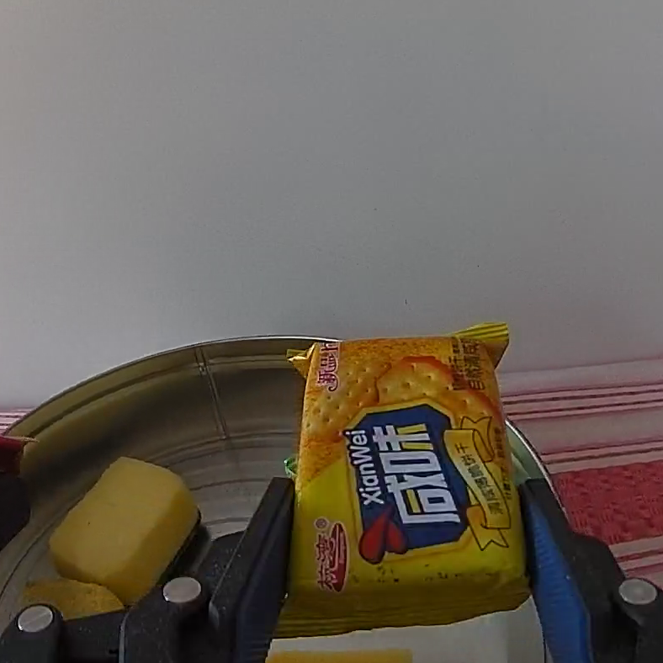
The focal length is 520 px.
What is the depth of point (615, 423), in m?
0.296
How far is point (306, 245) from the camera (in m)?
0.303
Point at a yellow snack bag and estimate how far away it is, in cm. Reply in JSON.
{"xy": [406, 522], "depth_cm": 10.2}
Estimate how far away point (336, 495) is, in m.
0.107
